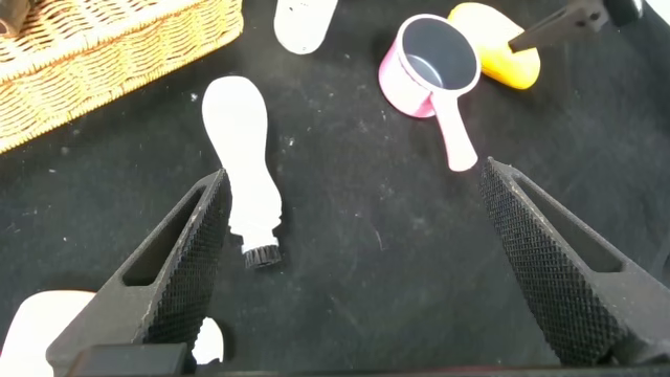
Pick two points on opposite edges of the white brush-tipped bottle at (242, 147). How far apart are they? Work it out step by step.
Actual size: about 14.7 cm
Opposite edges: (226, 76), (268, 264)
Size in the image = sqrt((268 - 226)^2 + (264 - 76)^2) = 193 px
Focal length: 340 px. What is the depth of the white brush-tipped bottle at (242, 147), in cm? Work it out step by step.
Distance from the camera = focal length * actual size / size in the image = 340 * 14.7 / 193 = 25.9 cm
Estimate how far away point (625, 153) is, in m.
0.422
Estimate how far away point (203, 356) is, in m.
0.215
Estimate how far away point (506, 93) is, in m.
0.399
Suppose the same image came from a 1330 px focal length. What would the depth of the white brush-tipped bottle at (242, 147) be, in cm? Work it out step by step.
Distance from the camera = focal length * actual size / size in the image = 1330 * 14.7 / 193 = 101.3 cm
